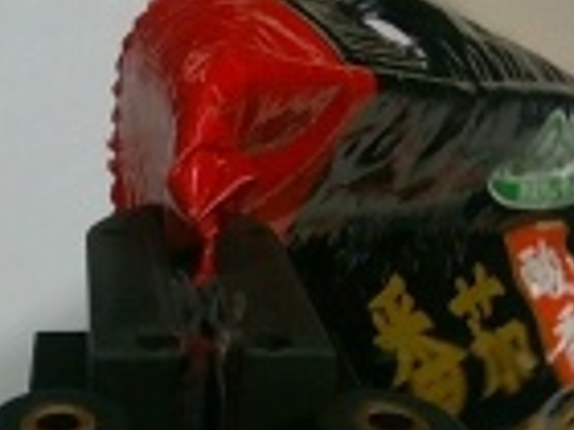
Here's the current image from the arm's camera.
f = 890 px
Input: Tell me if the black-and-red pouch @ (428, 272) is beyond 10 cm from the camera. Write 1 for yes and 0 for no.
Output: 1
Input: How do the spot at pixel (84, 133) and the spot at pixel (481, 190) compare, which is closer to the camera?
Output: spot at pixel (481, 190)
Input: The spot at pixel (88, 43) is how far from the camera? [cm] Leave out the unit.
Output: 36
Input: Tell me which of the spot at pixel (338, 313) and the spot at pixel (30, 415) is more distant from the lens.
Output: spot at pixel (338, 313)
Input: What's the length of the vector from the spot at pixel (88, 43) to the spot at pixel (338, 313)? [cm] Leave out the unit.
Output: 27
